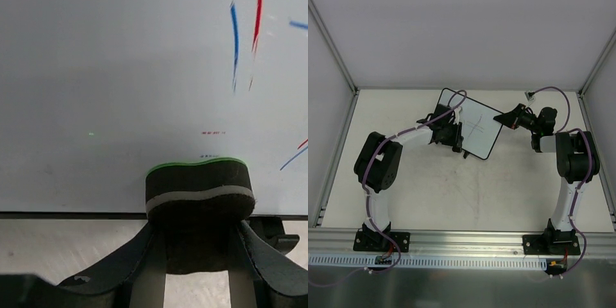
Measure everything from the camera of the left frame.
the dark foam eraser at pixel <199, 184>, width
No need to be exact.
around 2 centimetres

The dark foam eraser at pixel <199, 184> — depth? No need to be exact.
around 11 centimetres

What length does the dark foam eraser at pixel <199, 184> have? No need to be exact.
around 4 centimetres

